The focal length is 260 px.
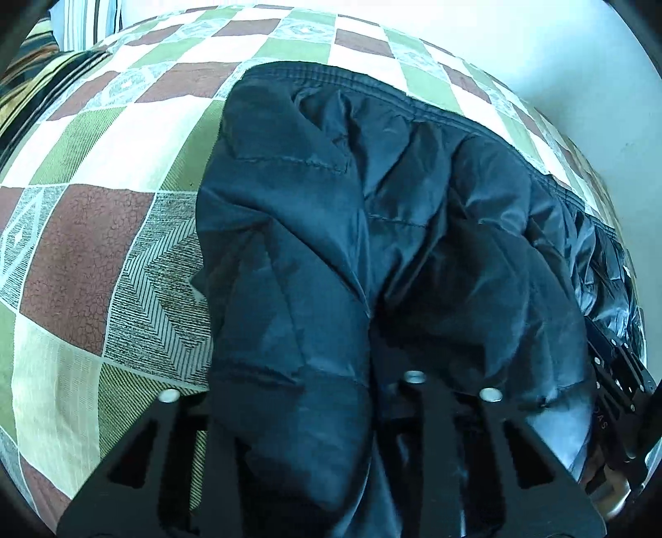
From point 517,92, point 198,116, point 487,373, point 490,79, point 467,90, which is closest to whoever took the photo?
point 487,373

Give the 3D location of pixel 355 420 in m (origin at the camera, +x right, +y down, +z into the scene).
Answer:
(0.007, 0.046, 0.067)

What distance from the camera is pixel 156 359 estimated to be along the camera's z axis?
9.5 centimetres

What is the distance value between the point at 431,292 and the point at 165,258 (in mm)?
133

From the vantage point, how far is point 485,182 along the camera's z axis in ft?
0.416

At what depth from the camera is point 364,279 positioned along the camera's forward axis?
3.97 inches

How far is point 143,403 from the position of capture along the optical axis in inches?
3.29

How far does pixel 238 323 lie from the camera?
0.239 feet

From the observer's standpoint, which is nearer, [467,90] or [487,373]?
[487,373]

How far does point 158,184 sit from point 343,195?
122 mm

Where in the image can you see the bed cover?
(104, 232)

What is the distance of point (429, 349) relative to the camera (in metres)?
0.097

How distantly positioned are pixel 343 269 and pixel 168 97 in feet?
0.777

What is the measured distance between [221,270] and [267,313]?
0.095ft

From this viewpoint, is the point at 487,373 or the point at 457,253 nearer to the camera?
the point at 487,373

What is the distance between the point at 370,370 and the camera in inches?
3.28

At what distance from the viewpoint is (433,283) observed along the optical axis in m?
0.109

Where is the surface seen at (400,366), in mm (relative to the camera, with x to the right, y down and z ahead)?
(25, 35, 84)
